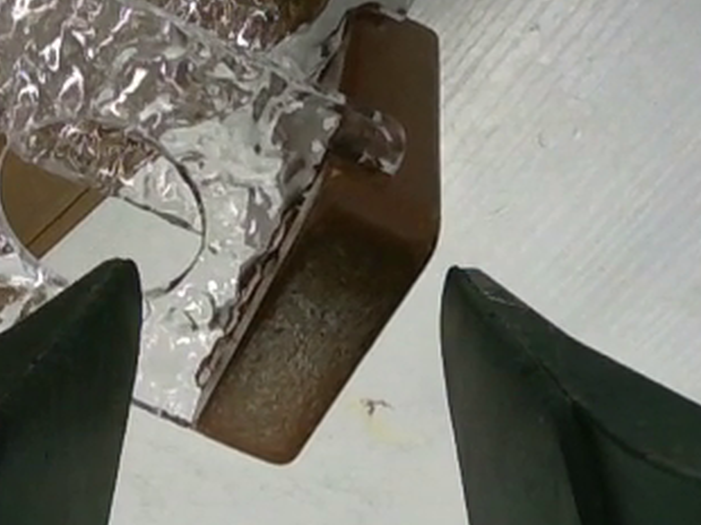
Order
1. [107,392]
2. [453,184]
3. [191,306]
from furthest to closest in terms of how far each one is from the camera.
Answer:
[453,184], [191,306], [107,392]

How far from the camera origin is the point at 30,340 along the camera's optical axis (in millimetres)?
104

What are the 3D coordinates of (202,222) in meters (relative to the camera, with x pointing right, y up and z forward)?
(-0.023, 0.006, 0.136)

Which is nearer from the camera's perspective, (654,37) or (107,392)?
(107,392)

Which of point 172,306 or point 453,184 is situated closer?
point 172,306

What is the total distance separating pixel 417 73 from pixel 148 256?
0.394 feet

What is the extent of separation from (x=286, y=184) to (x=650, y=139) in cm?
12.4

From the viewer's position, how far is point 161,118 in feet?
0.407

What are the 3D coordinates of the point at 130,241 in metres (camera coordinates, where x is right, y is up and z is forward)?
(-0.062, 0.006, 0.248)

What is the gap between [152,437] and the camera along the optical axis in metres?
0.298

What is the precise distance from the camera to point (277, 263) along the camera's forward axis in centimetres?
13.1

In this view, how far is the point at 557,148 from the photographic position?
0.223m

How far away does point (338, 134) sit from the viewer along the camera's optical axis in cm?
12.6

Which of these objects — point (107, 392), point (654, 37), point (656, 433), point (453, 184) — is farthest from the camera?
point (453, 184)

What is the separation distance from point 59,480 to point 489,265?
0.163 metres

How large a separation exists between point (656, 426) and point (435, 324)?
0.583 ft

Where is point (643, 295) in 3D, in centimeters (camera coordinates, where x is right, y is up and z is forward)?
(8.0, -0.8, 24.8)

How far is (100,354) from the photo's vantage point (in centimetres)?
12.0

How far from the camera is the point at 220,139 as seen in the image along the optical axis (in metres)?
0.126

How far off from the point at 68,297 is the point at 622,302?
0.171 metres

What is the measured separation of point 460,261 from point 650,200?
0.169ft

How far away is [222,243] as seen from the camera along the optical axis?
0.453ft
